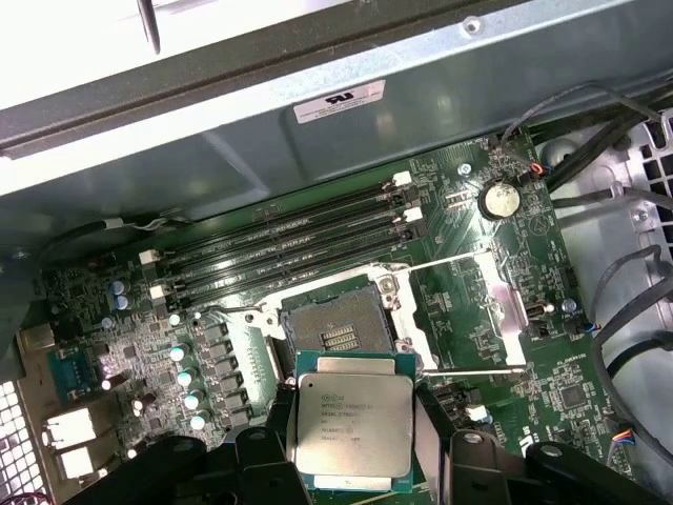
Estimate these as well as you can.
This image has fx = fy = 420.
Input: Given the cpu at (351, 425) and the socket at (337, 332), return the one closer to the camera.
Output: The cpu is in front.
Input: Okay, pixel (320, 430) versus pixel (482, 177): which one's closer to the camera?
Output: It looks like pixel (320, 430) is nearer.
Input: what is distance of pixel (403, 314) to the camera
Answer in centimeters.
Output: About 23.8 centimeters.
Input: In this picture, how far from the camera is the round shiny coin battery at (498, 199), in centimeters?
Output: Close to 24.1 centimeters.
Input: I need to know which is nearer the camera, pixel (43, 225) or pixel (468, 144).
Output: Pretty sure it's pixel (43, 225).
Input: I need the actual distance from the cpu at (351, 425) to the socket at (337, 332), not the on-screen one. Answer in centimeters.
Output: Estimated: 9.6 centimeters.
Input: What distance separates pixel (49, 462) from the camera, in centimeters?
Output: Roughly 21.7 centimeters from the viewpoint.
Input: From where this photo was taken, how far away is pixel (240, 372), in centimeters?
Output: Around 24.7 centimeters.
